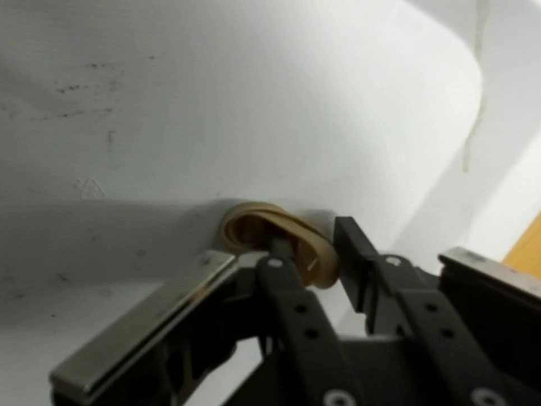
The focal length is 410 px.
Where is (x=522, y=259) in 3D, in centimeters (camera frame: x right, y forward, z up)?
(20.9, 36.0, -4.7)

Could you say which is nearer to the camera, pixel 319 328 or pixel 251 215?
pixel 319 328

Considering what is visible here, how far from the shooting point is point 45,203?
0.551 feet

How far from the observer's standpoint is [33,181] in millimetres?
165

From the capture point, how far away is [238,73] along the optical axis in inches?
6.35

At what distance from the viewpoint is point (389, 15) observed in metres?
0.160

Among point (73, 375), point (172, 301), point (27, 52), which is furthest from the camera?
point (27, 52)

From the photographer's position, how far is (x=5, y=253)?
6.77 inches

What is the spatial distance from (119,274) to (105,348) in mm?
95

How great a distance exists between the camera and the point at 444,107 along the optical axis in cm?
17.1

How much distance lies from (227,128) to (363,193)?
2.50 inches

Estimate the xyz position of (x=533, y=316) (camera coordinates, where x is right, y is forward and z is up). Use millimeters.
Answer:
(66, 109, -29)

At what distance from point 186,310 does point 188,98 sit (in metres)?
0.091

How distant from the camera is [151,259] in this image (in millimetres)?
178

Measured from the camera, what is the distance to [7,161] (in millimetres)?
162

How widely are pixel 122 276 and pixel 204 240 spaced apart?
0.040 m

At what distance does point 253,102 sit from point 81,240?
93mm

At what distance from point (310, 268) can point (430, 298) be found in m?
0.068

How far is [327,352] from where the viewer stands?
83mm

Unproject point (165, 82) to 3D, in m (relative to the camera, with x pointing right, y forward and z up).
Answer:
(-0.041, 0.160, 0.048)

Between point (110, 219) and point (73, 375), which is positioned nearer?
point (73, 375)

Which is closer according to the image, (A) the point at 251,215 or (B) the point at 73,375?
(B) the point at 73,375

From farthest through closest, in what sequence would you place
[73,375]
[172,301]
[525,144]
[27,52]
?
[525,144]
[27,52]
[172,301]
[73,375]
